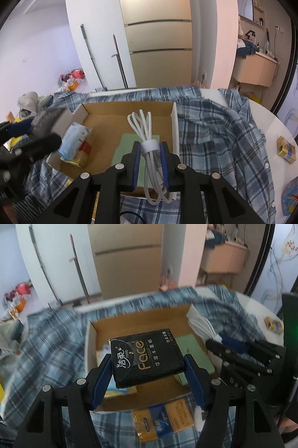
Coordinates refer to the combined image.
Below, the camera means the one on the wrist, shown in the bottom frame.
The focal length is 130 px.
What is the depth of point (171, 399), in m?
0.167
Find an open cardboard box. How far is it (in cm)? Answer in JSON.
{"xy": [140, 317], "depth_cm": 28.7}
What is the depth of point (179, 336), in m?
0.284
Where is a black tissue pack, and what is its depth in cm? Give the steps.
Position in the image: (146, 356)
Edge pixels: (112, 365), (180, 348)
Span in the image = sqrt((180 - 112)**2 + (365 - 348)**2) = 70 px
Physical span ~ 6.4 cm
Distance = focal length * physical span / span in the image = 130 * 6.4 / 70 = 11.9 cm
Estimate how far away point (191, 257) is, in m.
1.099
